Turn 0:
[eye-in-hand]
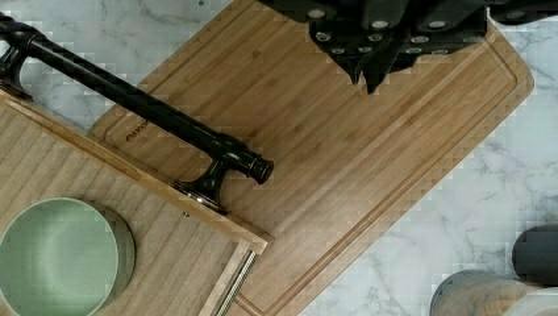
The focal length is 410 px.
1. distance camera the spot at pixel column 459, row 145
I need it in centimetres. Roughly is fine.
roughly 43 cm
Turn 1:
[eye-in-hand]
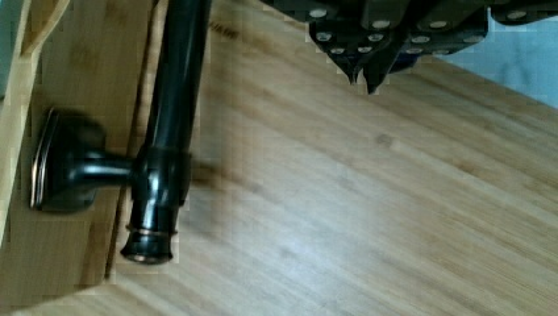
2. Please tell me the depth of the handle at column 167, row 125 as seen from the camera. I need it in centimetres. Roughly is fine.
roughly 20 cm
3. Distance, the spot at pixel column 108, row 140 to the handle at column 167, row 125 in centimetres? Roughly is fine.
roughly 6 cm
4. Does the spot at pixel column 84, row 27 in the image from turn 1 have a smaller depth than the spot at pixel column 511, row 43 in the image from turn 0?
yes
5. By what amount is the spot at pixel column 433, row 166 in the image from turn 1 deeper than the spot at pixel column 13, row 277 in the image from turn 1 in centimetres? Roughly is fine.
roughly 7 cm
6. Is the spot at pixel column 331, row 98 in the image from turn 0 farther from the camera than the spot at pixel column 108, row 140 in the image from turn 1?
yes
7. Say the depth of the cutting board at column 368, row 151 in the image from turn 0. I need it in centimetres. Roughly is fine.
roughly 43 cm
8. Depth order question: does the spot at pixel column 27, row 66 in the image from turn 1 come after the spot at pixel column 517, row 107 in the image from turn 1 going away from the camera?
no
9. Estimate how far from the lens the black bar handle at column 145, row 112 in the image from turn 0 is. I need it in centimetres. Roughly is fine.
roughly 37 cm
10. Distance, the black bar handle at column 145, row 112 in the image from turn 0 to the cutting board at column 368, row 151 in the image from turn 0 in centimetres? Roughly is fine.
roughly 23 cm
